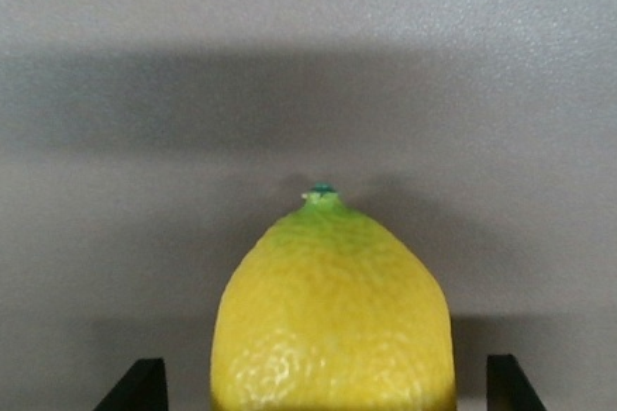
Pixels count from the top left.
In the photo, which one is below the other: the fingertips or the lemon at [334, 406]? the lemon at [334, 406]
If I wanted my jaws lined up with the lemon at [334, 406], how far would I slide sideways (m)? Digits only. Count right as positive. +0.005
